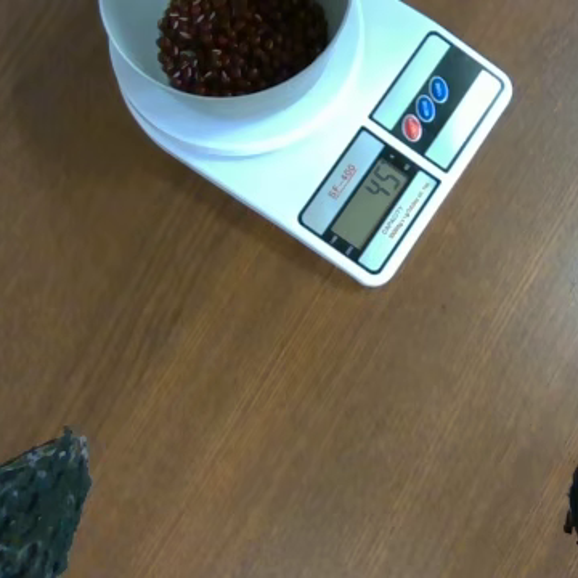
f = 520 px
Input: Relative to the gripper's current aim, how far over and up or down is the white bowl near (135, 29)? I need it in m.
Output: 0.102m left and 0.075m up
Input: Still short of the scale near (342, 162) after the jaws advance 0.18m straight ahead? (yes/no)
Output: Yes
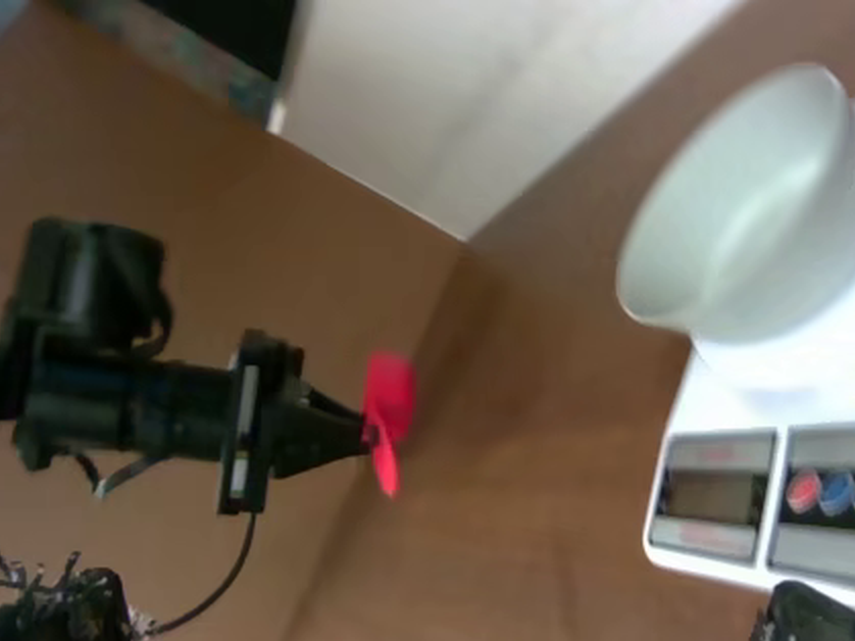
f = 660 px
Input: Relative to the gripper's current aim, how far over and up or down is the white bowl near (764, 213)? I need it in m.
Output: 0.151m right and 0.005m up
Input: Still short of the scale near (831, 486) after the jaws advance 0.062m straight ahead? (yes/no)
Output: Yes
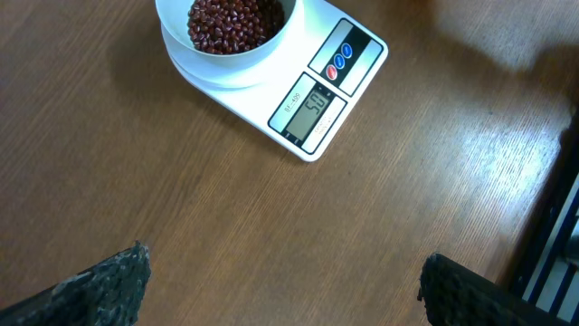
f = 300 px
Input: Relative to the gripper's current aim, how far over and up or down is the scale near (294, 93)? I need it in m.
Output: 0.005m right and 0.005m up
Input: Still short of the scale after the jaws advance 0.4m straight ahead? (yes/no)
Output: No
